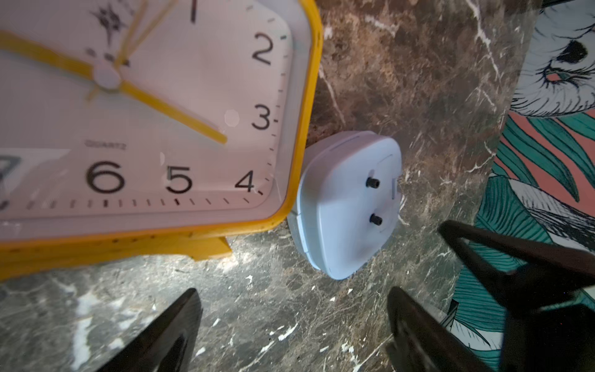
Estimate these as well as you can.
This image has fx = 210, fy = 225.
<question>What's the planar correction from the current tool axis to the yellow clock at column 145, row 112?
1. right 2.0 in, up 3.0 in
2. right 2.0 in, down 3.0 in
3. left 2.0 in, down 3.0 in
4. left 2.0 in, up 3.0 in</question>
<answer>4</answer>
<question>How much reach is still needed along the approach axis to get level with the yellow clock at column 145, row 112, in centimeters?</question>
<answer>1.1 cm</answer>
